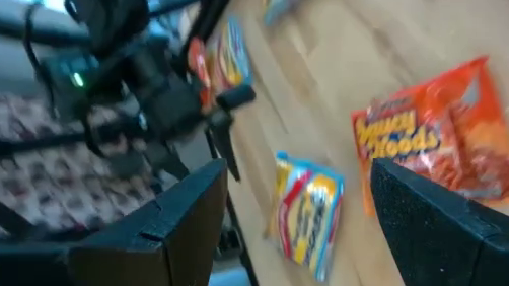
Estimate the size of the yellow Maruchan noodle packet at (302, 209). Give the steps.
Actual size ≈ 12.8 cm
Edge pixels: (294, 261), (311, 162)
Apparent size = √((311 - 294)² + (261 - 162)²) = 100 px
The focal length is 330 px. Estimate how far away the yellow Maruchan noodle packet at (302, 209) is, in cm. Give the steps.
Distance from the camera = focal length · actual size / apparent size = 330 · 12.8 / 100 = 42.2 cm
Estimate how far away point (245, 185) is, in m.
0.573
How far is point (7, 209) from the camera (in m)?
2.110
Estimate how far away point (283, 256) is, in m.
0.479
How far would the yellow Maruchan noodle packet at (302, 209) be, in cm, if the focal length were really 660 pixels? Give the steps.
Distance from the camera = focal length · actual size / apparent size = 660 · 12.8 / 100 = 84.5 cm
